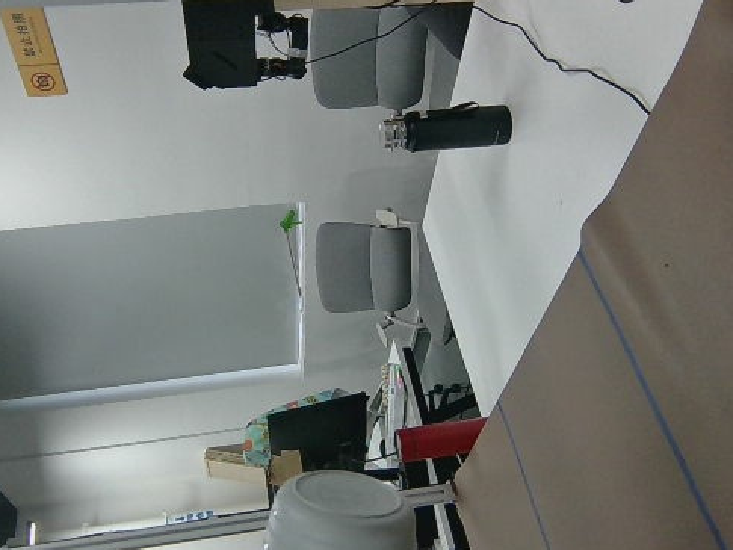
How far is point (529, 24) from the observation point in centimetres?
112.3

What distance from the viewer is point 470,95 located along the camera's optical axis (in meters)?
1.410

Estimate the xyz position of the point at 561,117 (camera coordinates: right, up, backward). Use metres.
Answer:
(0.291, 0.237, -1.057)

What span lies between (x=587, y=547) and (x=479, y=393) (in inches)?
25.79

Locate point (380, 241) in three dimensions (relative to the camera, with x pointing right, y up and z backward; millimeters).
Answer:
(59, 150, -3073)

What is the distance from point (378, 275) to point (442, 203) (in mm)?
1478

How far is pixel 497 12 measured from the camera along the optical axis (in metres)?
1.235

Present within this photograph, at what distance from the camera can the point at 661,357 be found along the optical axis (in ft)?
2.286

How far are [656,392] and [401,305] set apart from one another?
2.454m

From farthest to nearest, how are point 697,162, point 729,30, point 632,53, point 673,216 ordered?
point 632,53, point 673,216, point 697,162, point 729,30

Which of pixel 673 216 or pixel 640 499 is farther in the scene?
pixel 640 499

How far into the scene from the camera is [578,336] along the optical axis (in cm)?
86.0

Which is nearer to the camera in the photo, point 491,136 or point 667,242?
point 667,242

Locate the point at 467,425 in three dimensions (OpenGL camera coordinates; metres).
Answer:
(0.195, -0.291, -1.368)

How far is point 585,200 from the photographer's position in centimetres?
101.4

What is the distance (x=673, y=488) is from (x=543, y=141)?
594mm

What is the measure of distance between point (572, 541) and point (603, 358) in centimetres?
29.1

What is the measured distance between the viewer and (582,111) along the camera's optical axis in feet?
3.253

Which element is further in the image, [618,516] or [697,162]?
[618,516]

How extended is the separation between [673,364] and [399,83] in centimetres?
212.4

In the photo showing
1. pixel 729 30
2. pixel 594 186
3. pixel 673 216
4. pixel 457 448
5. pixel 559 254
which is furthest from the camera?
pixel 457 448

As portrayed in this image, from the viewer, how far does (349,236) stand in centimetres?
310.3

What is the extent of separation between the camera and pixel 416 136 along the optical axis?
1.201 meters
